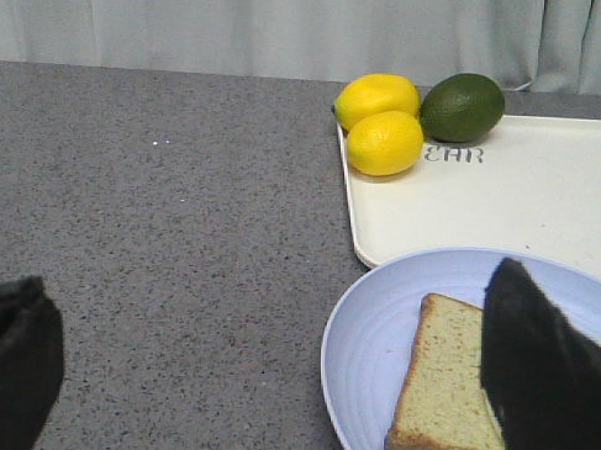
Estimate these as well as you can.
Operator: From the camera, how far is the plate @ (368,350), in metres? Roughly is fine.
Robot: Estimated at 0.38m.
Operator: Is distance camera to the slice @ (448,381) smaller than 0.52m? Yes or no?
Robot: Yes
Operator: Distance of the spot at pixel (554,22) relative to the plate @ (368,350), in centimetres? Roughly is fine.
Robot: Just about 51cm.
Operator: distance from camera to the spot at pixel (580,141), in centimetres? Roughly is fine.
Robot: 64cm, roughly.
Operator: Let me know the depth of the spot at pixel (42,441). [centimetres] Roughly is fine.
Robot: 32cm from the camera.
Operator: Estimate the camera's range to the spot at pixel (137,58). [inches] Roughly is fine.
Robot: It's about 28in away.
